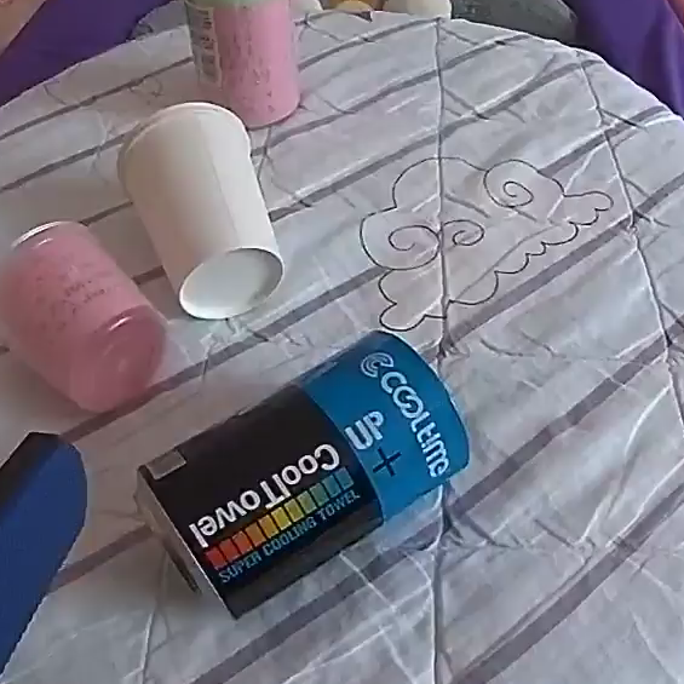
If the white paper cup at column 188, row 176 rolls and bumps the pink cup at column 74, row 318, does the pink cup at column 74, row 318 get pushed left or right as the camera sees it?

Left

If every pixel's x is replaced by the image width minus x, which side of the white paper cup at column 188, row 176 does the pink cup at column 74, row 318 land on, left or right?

Right

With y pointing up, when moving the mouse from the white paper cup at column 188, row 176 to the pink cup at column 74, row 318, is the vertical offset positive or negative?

Negative

